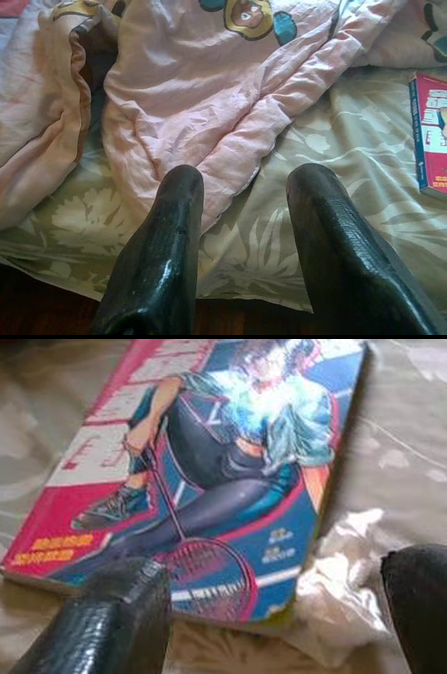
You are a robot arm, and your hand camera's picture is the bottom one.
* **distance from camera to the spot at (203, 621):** 203 mm
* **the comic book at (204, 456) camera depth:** 246 mm
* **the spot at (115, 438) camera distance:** 267 mm
